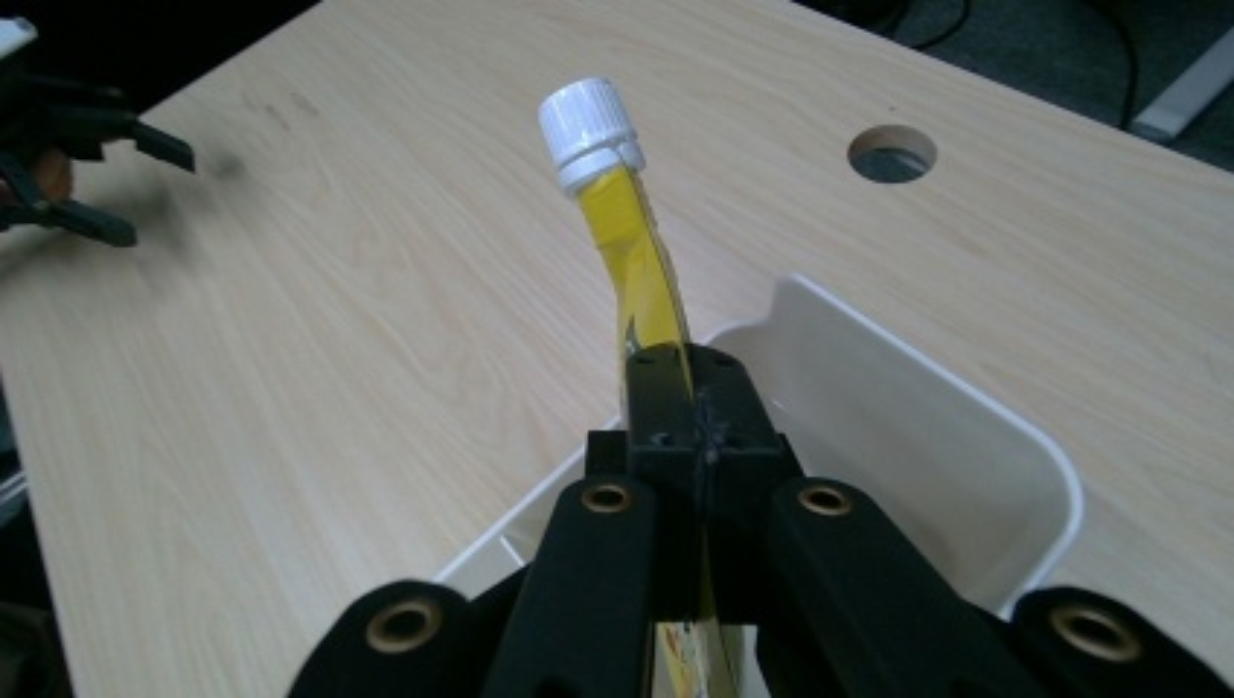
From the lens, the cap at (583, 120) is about 12 centimetres away.
